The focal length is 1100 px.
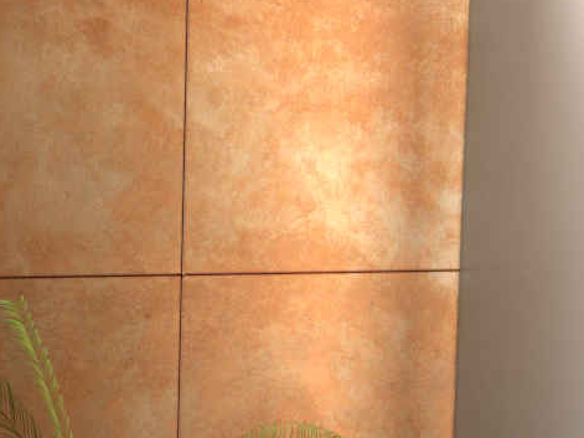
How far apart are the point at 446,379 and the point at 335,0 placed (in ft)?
3.52

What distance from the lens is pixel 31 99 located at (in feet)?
8.34

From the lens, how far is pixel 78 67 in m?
2.59

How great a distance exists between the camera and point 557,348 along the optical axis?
8.84ft

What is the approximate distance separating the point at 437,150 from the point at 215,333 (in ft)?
2.59

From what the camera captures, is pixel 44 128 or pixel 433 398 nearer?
pixel 44 128

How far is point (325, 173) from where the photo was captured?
113 inches

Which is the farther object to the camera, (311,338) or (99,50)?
(311,338)

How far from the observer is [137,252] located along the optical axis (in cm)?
267

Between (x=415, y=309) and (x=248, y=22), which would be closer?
(x=248, y=22)

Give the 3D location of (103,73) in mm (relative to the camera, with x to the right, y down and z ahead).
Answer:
(-452, -349, 2612)

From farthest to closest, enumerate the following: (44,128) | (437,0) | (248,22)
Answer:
(437,0)
(248,22)
(44,128)

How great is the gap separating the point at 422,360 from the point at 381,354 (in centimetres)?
13

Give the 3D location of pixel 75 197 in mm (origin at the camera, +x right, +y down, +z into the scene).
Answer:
(-519, -51, 2600)

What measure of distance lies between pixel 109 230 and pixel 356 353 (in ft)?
2.50

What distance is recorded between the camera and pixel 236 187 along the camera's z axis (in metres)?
2.78

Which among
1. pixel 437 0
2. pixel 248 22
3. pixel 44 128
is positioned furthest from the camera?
pixel 437 0

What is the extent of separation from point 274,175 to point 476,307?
2.16ft

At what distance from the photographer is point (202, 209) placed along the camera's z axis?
108 inches

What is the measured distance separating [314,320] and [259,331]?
156mm

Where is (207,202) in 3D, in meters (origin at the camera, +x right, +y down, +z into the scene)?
(-0.21, -0.04, 2.75)

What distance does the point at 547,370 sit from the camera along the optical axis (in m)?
2.73

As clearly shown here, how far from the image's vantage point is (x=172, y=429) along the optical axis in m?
2.74
